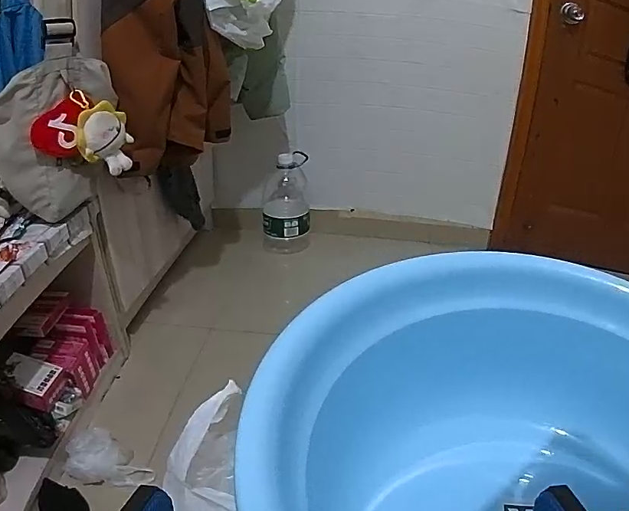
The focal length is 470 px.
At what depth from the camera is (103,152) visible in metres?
0.758

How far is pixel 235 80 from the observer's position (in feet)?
3.664

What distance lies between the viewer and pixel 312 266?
58.63 inches

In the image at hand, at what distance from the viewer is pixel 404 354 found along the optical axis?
219 mm

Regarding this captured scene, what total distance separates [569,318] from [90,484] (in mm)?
907

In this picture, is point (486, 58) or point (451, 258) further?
point (486, 58)

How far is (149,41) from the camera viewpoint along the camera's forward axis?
0.794 metres

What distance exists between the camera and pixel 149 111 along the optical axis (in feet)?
2.773

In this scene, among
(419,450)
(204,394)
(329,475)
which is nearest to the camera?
(329,475)

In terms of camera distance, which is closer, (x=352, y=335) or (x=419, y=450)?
(x=352, y=335)

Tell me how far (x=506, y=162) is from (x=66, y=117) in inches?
50.55

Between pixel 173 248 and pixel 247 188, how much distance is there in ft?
1.394

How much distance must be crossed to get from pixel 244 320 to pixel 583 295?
1084 mm

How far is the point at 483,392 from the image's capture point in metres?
0.238

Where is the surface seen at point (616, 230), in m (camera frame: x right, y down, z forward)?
(1.086, -0.143, 1.474)

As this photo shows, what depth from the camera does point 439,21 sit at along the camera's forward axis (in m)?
1.292

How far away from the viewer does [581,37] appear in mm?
1199

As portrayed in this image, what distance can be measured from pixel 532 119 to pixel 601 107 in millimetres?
250

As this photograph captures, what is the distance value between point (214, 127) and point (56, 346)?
1.965 ft

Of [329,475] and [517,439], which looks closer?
[329,475]

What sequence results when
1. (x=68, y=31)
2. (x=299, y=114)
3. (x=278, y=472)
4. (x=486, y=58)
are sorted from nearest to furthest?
(x=278, y=472)
(x=68, y=31)
(x=486, y=58)
(x=299, y=114)

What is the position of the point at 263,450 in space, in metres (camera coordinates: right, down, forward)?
(-0.016, 0.057, 0.132)

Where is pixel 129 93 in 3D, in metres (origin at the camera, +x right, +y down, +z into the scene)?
(-0.349, -0.321, 0.819)
